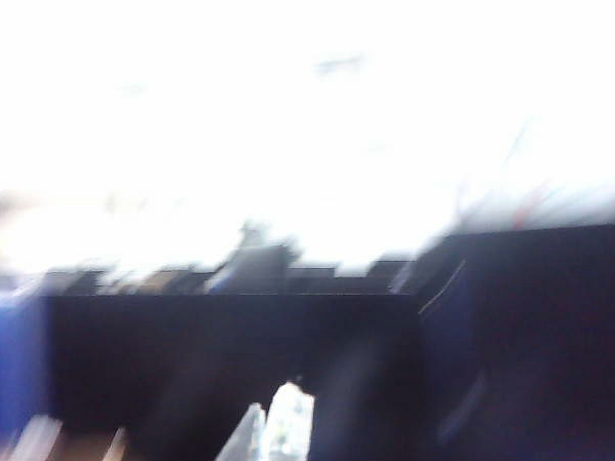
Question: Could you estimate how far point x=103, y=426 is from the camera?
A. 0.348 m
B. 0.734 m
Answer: B

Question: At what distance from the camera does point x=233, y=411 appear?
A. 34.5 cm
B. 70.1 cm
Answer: B

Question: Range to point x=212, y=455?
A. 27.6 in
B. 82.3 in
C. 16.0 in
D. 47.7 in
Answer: A

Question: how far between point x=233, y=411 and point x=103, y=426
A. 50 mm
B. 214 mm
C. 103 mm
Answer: B

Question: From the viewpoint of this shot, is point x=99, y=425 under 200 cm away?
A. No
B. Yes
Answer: B

